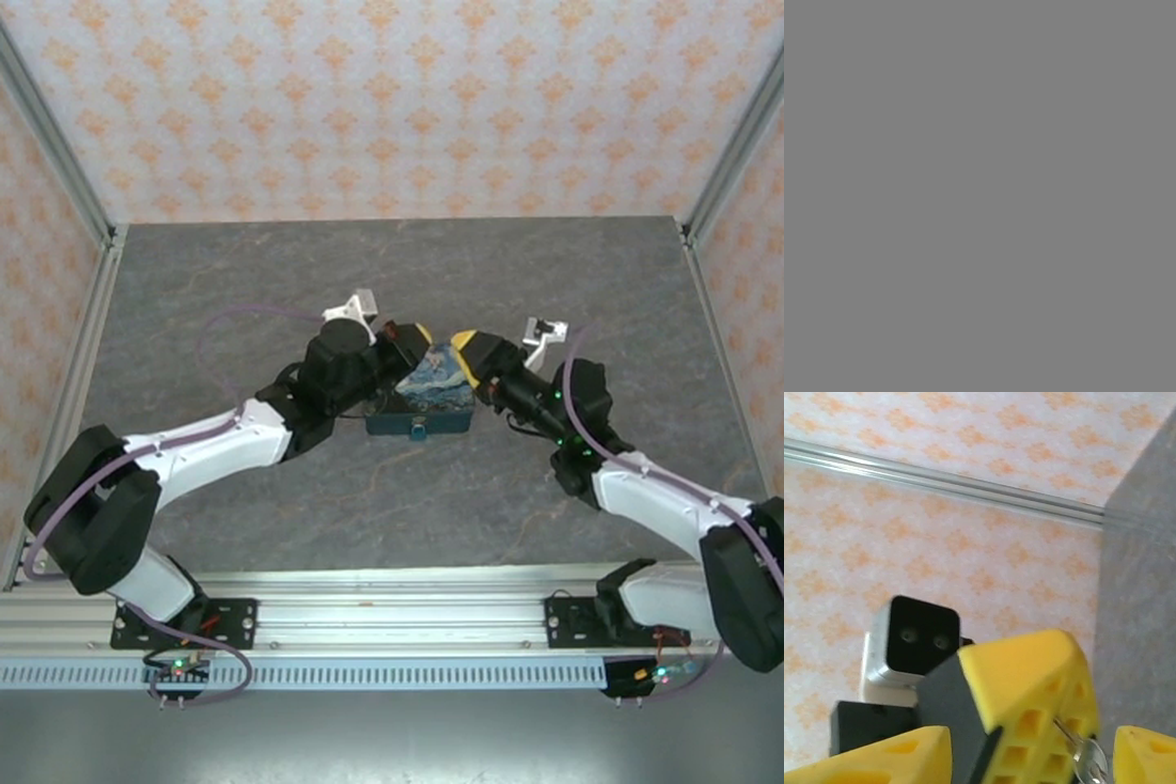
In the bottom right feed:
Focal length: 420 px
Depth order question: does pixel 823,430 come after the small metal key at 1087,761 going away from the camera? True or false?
true
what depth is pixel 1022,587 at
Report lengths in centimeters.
83.5cm
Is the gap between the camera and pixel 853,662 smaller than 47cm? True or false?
false
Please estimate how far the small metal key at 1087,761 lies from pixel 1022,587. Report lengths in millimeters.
697mm
